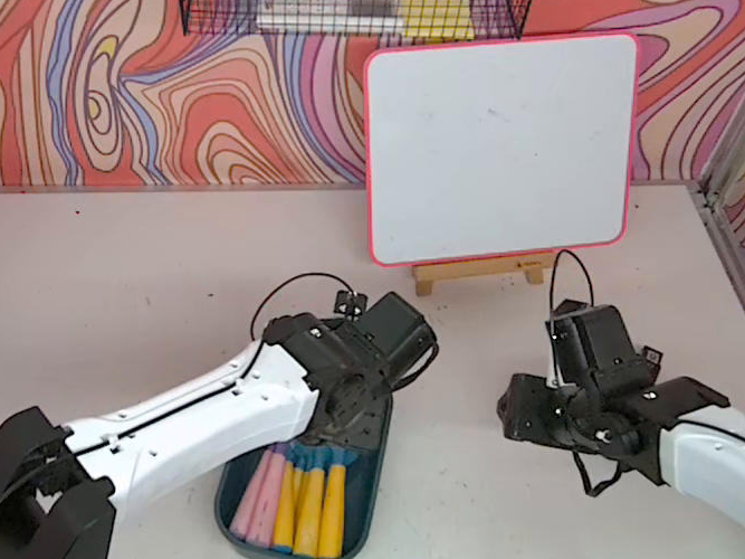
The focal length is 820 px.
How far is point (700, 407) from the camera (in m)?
0.620
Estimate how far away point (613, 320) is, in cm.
70.2
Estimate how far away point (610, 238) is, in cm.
109.8
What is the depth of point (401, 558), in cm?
88.8
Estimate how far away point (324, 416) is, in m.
0.601
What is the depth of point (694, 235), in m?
1.199
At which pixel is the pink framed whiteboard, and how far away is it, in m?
(500, 145), 1.026 m
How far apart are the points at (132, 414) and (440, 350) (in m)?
0.300
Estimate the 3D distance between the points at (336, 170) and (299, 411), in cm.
72.1
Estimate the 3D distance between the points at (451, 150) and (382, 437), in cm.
42.5
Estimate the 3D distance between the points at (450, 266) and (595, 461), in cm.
29.7
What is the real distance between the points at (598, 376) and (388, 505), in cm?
32.5
